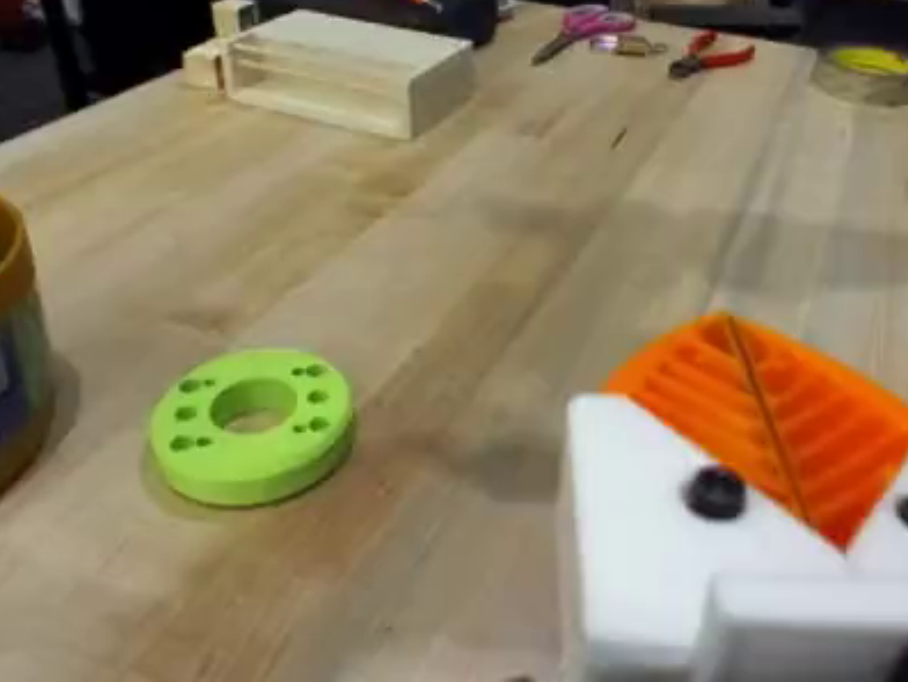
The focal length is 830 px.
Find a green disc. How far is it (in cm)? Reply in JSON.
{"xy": [252, 415], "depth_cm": 39.5}
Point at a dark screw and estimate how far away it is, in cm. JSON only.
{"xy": [714, 488], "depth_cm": 11.5}
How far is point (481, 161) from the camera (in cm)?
64.7
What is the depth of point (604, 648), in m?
0.090
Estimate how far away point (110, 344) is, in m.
0.441
